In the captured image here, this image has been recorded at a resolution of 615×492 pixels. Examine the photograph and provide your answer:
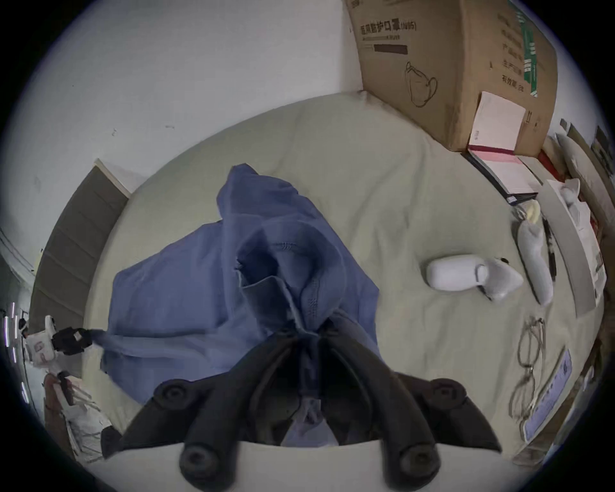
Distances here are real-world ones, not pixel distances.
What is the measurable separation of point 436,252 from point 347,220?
12.7 cm

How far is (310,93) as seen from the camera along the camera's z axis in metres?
0.62

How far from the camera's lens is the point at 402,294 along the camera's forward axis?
0.586 ft

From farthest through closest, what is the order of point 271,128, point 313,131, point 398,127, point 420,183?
point 271,128 → point 313,131 → point 398,127 → point 420,183

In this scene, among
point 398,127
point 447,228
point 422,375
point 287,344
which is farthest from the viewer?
point 398,127

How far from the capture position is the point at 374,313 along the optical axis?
0.574 ft

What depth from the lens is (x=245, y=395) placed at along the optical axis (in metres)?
0.04

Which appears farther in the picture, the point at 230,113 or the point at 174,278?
the point at 230,113

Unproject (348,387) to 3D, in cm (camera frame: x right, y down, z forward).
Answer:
(1.7, 5.6, 5.7)

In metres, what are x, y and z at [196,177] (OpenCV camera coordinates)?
(-0.333, -0.205, 0.457)

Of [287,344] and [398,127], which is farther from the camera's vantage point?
[398,127]

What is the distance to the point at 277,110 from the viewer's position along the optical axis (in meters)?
0.62

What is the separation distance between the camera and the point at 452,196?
223 mm

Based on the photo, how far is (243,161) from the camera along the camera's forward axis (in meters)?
0.41

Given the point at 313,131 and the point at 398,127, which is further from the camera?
the point at 313,131

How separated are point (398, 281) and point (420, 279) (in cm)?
2.7

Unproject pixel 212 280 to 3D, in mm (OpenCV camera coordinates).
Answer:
(-136, 49, 236)

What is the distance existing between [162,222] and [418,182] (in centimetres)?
59.1

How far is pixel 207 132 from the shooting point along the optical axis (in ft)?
2.26

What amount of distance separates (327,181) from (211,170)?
1.189 feet

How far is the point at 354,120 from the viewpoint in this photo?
40.7 cm

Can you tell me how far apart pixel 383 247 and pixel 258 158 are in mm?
355

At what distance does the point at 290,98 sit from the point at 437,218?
2.592 feet
